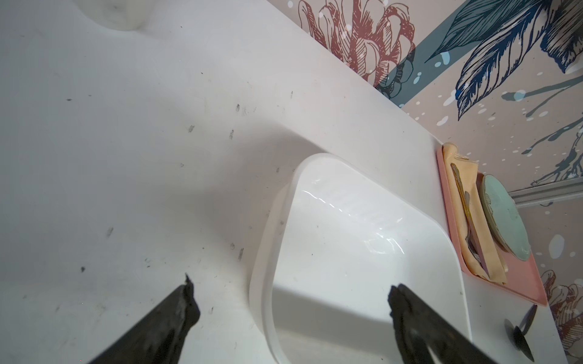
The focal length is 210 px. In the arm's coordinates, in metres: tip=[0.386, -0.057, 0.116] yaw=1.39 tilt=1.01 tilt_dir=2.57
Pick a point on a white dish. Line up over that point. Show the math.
White dish: at (349, 241)
Spot straight below the gripper: (227, 286)
Gap right in the image ≈ 0.144 m
Gap up in the image ≈ 0.044 m
Image right, in the arm's axes = (cos(yaw), sin(yaw)) = (cos(1.39), sin(1.39)) = (0.180, 0.984)
Image up, in the arm's axes = (-sin(yaw), cos(yaw)) = (-0.984, 0.180)
Move = gap right · image right + gap up · image up = 0.144 · (0.180, 0.984) + 0.044 · (-0.984, 0.180) = (-0.017, 0.150) m
Goal = tip + move = (0.386, -0.057) + (-0.017, 0.150) = (0.369, 0.093) m
Distance to move = √((-0.017)² + 0.150²) = 0.151 m
Lined up before moving (within 0.02 m)? 0.151 ≥ 0.02, so no
